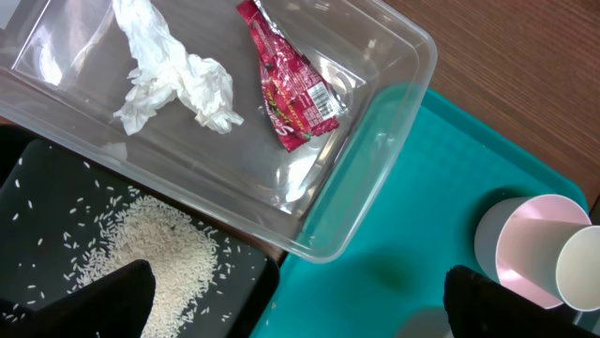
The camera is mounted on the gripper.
**fingertips to the red snack wrapper at (305, 106) under 300 millimetres?**
yes

**Looking down the gripper's axis, how far ahead of the tips is the white tissue at (172, 75)?**
around 175 millimetres

**In the photo, does the white tissue at (172, 75) appear to the left of the hand?**
yes

**Camera frame question: should the TCP go up or down to point at the white tissue at (172, 75)?**
up

